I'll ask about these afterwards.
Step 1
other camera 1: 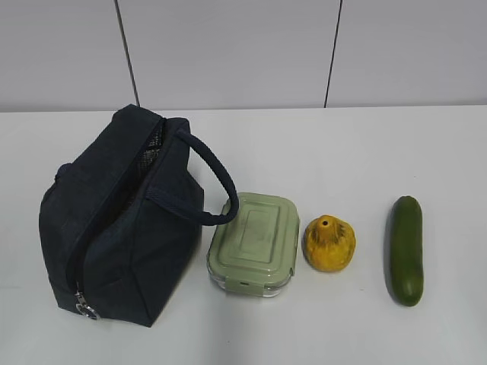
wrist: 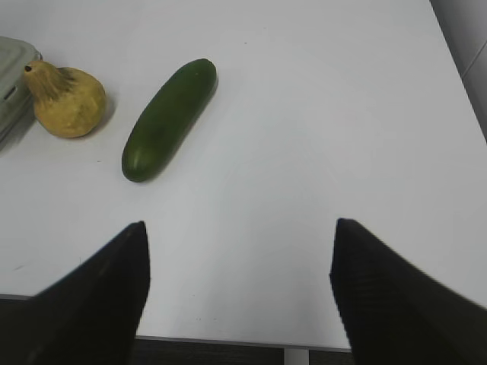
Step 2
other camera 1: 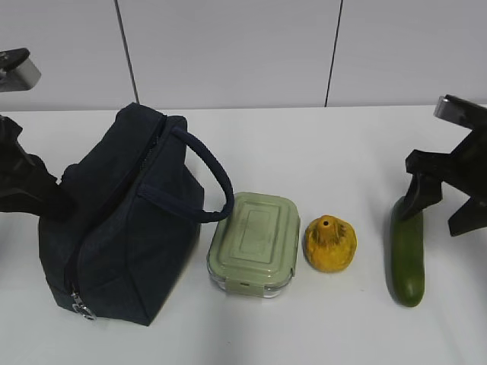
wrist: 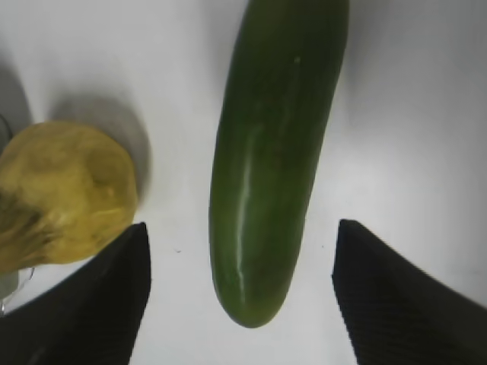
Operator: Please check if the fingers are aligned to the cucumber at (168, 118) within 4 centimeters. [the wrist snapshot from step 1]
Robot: nope
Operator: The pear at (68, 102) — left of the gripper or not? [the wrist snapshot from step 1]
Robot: yep
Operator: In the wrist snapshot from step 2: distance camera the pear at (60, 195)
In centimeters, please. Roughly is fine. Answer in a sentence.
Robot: I'd estimate 17 centimeters.
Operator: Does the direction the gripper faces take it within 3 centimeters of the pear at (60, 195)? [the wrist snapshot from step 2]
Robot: nope
